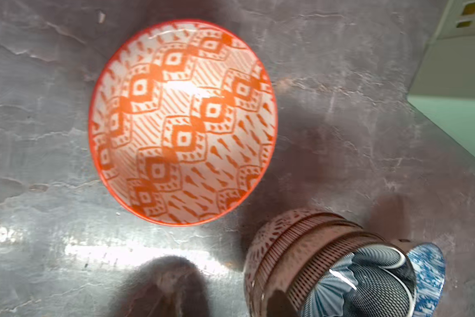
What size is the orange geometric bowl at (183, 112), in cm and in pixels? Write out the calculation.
Physical size ≈ 11.6 cm
Edge pixels: (89, 123), (276, 123)
Apparent size = 276 - 89 = 187 px
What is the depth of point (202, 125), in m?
0.219
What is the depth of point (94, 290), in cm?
21.9
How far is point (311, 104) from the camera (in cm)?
27.1
